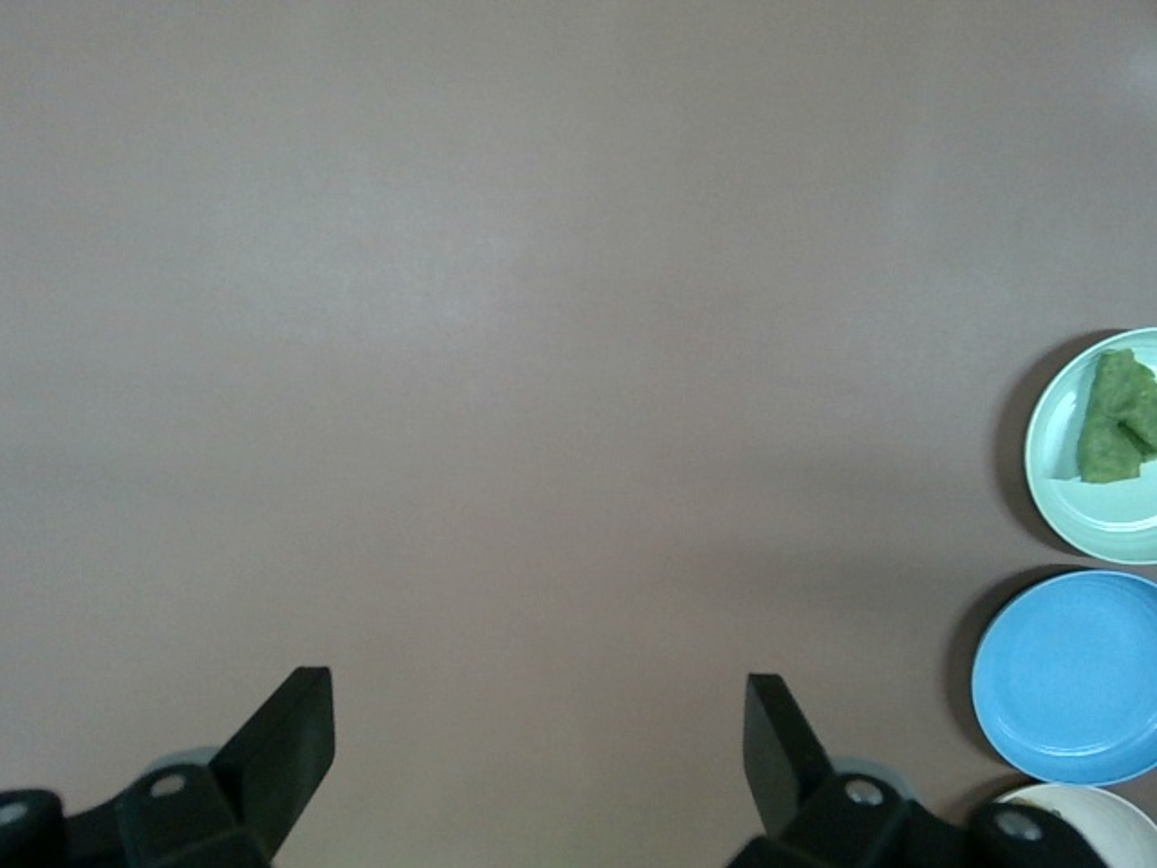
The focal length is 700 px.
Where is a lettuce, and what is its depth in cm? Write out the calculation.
Pixel: (1110, 415)
Endpoints: (1117, 349), (1117, 480)
Span in pixels = 480 - 349 = 131 px
Physical span ≈ 10.7 cm
Distance from the camera = focal length * physical span / span in pixels = 700 * 10.7 / 131 = 57.2 cm
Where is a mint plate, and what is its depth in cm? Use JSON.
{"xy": [1085, 514], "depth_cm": 59.7}
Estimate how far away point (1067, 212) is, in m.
0.58
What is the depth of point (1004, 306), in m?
0.59
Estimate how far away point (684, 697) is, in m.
0.64
